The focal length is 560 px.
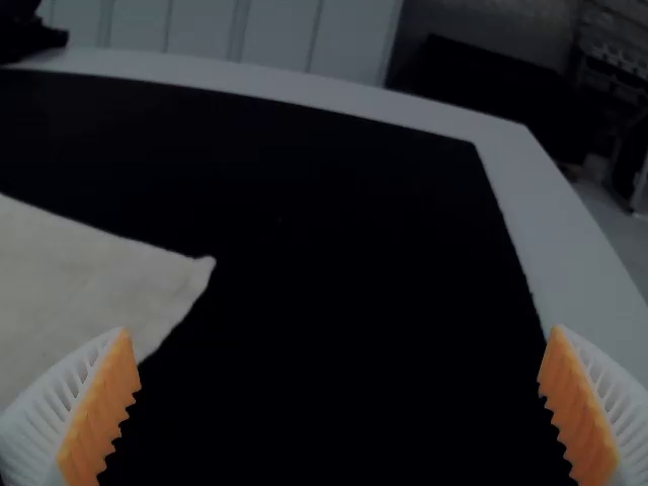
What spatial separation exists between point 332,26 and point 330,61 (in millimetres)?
238

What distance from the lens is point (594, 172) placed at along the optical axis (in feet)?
10.974

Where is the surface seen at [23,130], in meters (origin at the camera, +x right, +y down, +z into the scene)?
(-0.402, -0.161, 0.609)

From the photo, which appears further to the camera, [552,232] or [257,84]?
[257,84]

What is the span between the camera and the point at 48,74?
81.2cm

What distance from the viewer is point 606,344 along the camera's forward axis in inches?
18.35

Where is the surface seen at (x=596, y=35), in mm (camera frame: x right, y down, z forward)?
(1975, -1618, 3407)

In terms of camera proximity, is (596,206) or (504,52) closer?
(596,206)

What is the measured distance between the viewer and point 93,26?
327.3 cm

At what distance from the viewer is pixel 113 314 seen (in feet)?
1.223

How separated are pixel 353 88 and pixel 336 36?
100.06 inches

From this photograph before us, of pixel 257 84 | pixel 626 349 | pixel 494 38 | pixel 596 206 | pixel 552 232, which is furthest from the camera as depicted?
pixel 494 38

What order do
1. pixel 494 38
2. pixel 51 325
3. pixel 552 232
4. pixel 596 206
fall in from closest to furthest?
pixel 51 325, pixel 552 232, pixel 596 206, pixel 494 38

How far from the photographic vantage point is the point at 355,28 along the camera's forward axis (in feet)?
10.803

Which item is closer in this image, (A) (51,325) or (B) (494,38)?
(A) (51,325)

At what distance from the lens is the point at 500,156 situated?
2.795 feet

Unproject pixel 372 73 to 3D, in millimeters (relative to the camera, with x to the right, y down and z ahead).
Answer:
(261, -1157, 3443)

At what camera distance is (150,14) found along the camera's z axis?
3276mm

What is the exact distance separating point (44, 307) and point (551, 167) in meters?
0.799

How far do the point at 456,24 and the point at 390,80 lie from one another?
67.4 cm

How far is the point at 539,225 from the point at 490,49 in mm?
3554

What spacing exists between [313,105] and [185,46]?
294.6cm

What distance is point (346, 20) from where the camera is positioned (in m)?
3.269
